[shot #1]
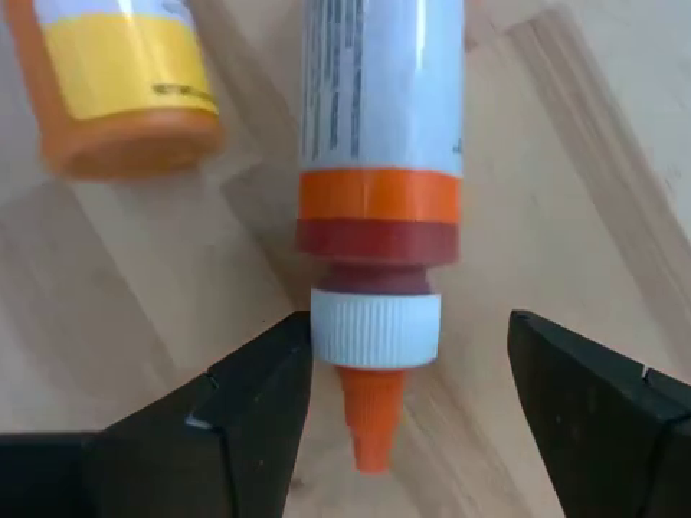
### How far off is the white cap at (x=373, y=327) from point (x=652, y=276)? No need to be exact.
~8 centimeters

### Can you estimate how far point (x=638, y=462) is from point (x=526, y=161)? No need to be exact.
~8 centimeters

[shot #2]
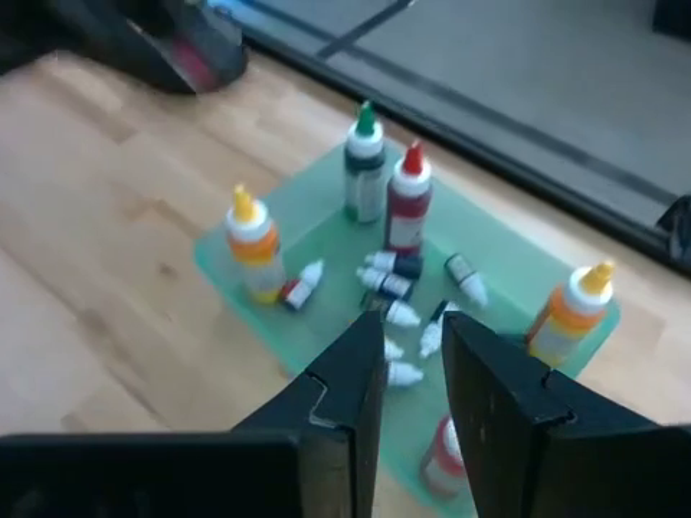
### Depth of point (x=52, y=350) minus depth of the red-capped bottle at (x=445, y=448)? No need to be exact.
~13 centimeters

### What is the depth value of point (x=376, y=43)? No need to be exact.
~215 centimeters

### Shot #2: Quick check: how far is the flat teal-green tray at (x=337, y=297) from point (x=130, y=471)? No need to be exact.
~36 centimeters

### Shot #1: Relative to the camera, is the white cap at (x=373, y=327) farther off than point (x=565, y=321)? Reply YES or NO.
NO

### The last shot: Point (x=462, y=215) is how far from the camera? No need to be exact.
~44 centimeters

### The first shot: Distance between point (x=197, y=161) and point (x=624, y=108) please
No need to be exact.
~11 centimeters

